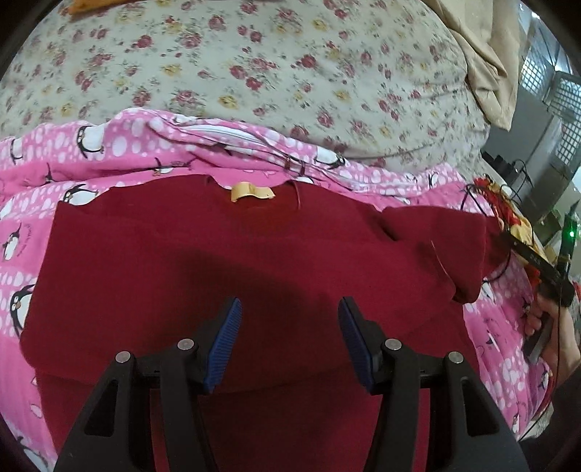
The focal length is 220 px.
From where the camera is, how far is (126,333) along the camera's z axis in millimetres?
98

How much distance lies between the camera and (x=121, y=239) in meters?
0.14

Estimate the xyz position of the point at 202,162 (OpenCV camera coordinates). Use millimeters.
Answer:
(-109, -100, 247)

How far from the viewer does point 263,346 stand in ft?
0.39

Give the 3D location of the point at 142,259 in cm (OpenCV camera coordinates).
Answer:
(-10.9, 1.2, 13.7)

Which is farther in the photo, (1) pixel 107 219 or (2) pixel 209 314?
(1) pixel 107 219

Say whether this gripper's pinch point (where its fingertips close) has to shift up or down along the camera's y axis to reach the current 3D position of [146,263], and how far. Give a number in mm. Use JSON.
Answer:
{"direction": "up", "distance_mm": 20}

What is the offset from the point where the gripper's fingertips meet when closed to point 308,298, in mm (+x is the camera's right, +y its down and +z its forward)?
(12, 3, 19)

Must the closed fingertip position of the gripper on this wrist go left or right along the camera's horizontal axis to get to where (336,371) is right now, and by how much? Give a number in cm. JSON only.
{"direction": "right", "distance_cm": 2.9}

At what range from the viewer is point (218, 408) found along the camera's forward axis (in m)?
0.09

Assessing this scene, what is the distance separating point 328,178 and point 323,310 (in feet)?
0.70

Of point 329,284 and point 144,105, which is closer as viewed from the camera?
point 329,284

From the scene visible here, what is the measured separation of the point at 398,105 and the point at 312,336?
1.404ft

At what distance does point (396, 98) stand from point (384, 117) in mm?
71

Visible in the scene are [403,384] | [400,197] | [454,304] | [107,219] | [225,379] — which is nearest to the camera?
[403,384]

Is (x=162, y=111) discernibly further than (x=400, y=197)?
No

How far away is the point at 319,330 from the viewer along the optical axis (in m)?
0.14

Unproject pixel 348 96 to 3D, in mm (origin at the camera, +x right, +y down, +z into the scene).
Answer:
(92, -235, 293)

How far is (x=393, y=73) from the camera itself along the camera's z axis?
1.006ft

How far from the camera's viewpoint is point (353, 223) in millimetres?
239

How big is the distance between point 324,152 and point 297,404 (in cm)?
28.8

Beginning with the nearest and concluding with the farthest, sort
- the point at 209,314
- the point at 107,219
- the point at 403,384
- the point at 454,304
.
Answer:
the point at 403,384
the point at 209,314
the point at 107,219
the point at 454,304

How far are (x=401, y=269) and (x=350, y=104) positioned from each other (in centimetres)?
26.4

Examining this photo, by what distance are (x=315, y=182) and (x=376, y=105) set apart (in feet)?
0.64

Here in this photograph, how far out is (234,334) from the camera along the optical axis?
0.10 meters

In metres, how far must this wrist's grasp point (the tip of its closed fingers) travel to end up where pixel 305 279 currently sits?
0.04

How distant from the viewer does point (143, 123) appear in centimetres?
18.5
